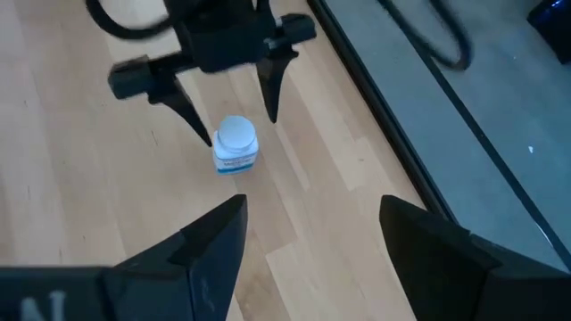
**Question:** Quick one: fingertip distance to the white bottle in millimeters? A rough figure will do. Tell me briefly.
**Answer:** approx 210 mm

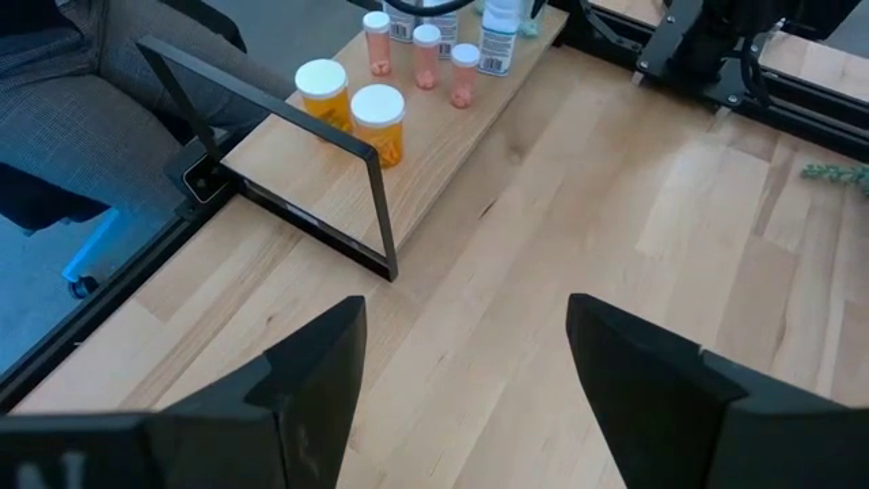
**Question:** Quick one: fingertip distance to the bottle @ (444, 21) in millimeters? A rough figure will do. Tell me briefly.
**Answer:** approx 430 mm

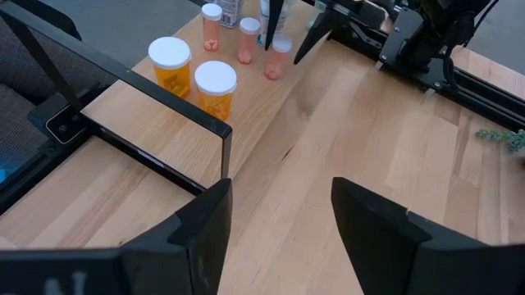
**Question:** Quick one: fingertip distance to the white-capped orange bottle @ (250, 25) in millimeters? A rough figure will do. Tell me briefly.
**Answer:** approx 296 mm

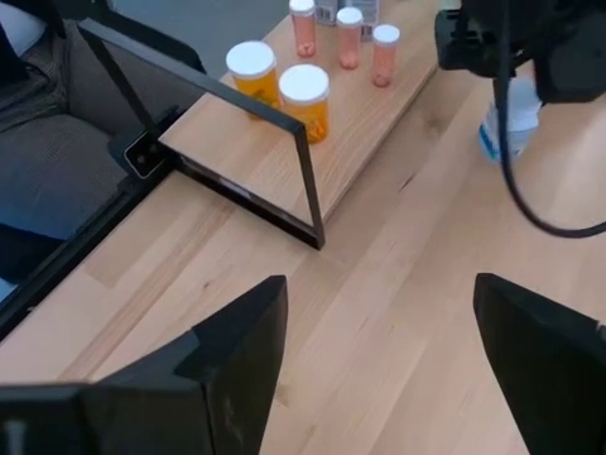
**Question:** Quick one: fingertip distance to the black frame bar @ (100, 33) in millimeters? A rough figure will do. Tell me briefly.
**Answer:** approx 310 mm

